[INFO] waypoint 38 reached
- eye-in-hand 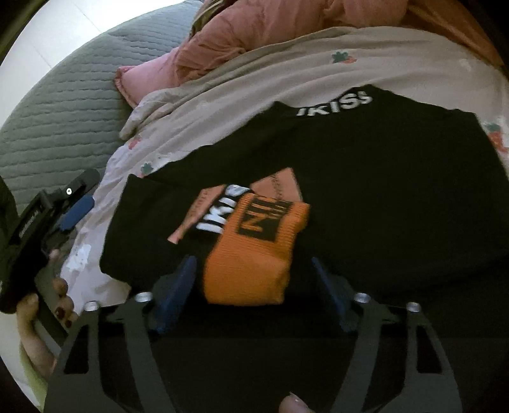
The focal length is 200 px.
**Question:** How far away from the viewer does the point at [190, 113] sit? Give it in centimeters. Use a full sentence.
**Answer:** Measured from the camera, the point at [190, 113] is 39.0 cm away.

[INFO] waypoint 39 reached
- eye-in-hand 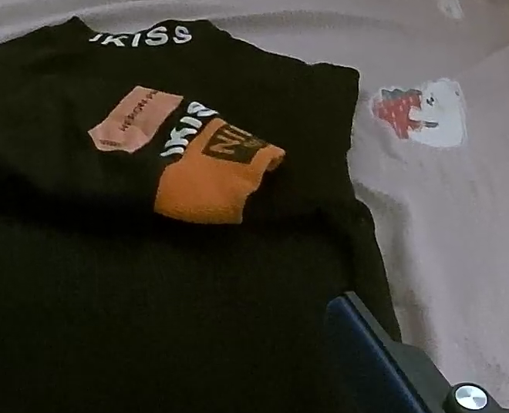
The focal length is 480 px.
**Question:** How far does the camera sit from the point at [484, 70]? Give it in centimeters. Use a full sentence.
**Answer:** The estimated depth of the point at [484, 70] from the camera is 40.5 cm.

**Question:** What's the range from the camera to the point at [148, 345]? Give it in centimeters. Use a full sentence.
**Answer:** From where the picture was taken, the point at [148, 345] is about 19.6 cm away.

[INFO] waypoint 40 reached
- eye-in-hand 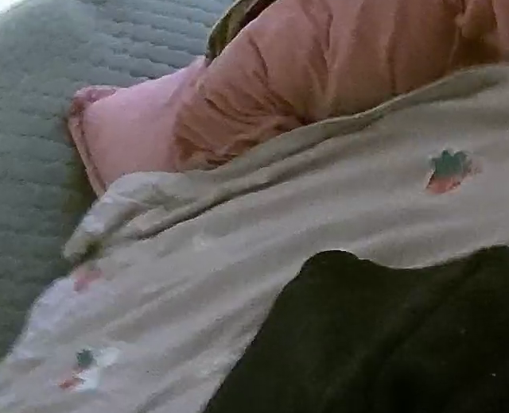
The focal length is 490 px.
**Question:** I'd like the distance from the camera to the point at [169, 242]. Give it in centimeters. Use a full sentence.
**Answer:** In this image, the depth of the point at [169, 242] is roughly 63.9 cm.

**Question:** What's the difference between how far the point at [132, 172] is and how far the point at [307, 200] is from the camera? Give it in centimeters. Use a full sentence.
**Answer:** The difference in camera distance, the point at [132, 172] minus the point at [307, 200], is 34.8 cm.

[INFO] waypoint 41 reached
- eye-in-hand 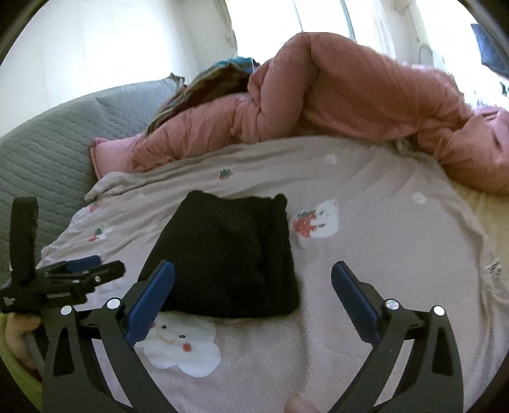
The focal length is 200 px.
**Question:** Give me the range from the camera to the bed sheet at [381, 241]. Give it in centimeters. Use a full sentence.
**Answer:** The bed sheet at [381, 241] appears at a camera distance of 23.6 cm.

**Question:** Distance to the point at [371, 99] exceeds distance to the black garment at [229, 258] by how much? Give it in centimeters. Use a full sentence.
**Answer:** Relative to the black garment at [229, 258], the point at [371, 99] is further back by 13.1 cm.

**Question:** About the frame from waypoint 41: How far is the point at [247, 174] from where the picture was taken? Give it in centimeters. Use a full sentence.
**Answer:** Relative to the camera, the point at [247, 174] sits at a depth of 49.5 cm.

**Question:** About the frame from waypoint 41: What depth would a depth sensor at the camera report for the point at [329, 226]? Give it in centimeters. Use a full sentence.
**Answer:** Measured from the camera, the point at [329, 226] is 29.9 cm away.

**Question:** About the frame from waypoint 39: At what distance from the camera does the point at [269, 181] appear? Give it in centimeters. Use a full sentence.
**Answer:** The distance between the lens and the point at [269, 181] is 27.8 cm.

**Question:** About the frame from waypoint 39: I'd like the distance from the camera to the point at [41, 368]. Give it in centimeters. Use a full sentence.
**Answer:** The image puts the point at [41, 368] at a depth of 18.1 cm.

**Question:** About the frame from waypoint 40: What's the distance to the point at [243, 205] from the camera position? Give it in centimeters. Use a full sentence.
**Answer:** The image puts the point at [243, 205] at a depth of 55.3 cm.

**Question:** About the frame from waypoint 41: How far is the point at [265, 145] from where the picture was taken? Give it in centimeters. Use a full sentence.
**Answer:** Measured from the camera, the point at [265, 145] is 56.2 cm away.

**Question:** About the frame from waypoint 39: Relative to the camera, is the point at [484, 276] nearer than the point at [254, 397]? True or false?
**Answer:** False.

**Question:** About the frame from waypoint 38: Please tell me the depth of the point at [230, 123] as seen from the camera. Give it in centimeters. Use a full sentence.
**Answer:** The range from the camera to the point at [230, 123] is 27.7 cm.

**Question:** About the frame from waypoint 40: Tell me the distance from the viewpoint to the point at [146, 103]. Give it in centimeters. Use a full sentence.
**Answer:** In camera coordinates, the point at [146, 103] has a depth of 90.9 cm.

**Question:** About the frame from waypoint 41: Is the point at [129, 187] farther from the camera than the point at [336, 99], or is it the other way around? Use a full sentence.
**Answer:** Of the point at [129, 187] and the point at [336, 99], the one farther from the camera is the point at [129, 187].

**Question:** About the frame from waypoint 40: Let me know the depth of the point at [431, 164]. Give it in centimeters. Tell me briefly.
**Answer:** The depth of the point at [431, 164] is 39.4 cm.

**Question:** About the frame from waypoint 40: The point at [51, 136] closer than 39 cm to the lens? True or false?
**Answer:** False.

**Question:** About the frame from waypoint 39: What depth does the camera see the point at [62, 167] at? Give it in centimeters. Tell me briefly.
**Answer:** The depth of the point at [62, 167] is 25.6 cm.

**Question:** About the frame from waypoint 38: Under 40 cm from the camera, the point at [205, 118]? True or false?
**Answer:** True.

